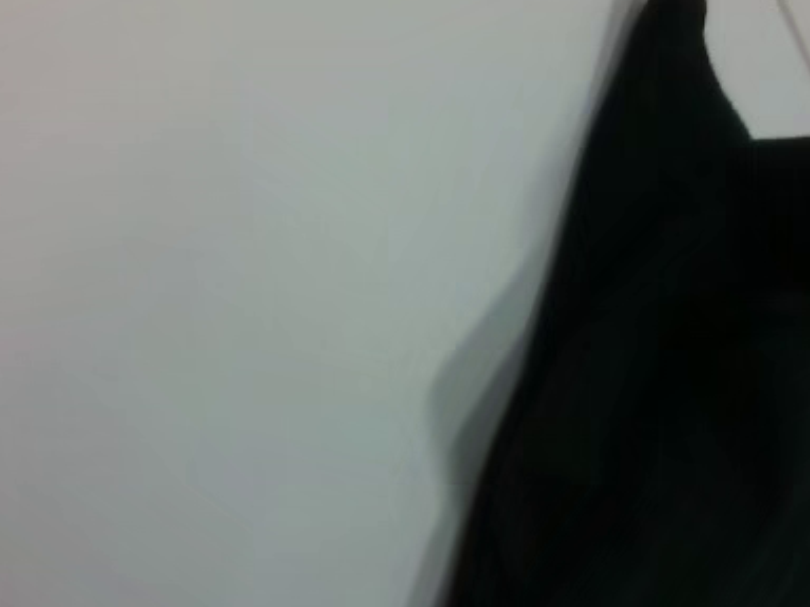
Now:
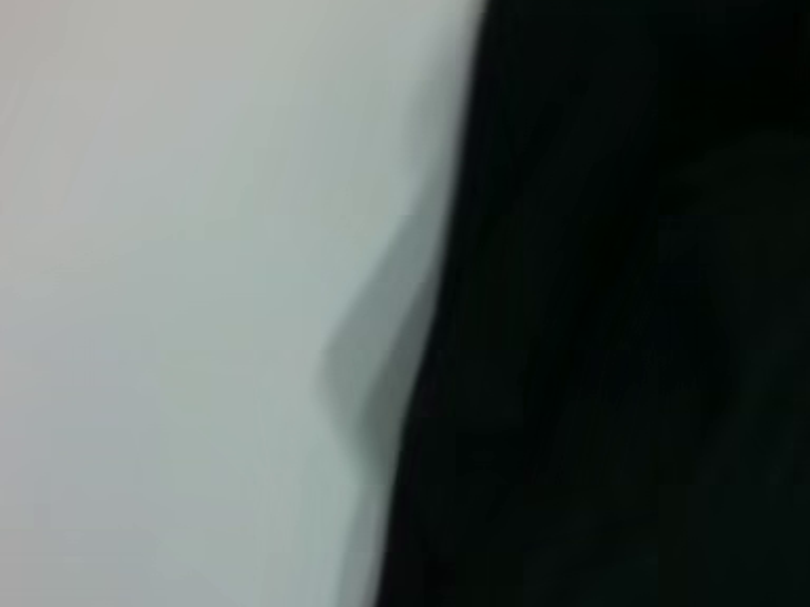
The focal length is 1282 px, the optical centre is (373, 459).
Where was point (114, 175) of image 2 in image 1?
[307, 176]
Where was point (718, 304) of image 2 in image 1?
[776, 418]
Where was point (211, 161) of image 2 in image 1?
[379, 188]
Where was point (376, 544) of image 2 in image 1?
[446, 564]
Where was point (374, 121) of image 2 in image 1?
[500, 195]
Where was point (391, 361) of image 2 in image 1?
[481, 405]
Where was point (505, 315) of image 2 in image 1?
[589, 387]
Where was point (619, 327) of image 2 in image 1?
[686, 420]
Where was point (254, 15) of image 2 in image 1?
[428, 76]
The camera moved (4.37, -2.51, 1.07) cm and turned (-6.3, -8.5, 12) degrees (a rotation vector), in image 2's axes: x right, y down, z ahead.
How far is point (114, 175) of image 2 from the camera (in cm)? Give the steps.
In image 1: (307, 176)
Lens distortion: small
Corrected for the turn = (307, 176) rotated by (6.3, 8.5, -12) degrees = (423, 25)
Parallax in x = 423 - 114 = 309 px
Pixels from centre = 423 - 373 = 50 px
Depth = (focal length · move right - pixels from centre · move ahead) / parallax = (1282 · 4.37 - 50 · 1.07) / 309 = (5602.34 - 53.5) / 309 = 5548.84 / 309 = 18.0 cm
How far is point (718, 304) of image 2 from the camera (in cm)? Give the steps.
In image 1: (776, 418)
Lens distortion: small
Corrected for the turn = (776, 418) rotated by (6.3, 8.5, -12) degrees = (968, 159)
Parallax in x = 968 - 718 = 250 px
Pixels from centre = 968 - 373 = 595 px
Depth = (focal length · move right - pixels from centre · move ahead) / parallax = (1282 · 4.37 - 595 · 1.07) / 250 = (5602.34 - 636.65) / 250 = 4965.69 / 250 = 19.9 cm
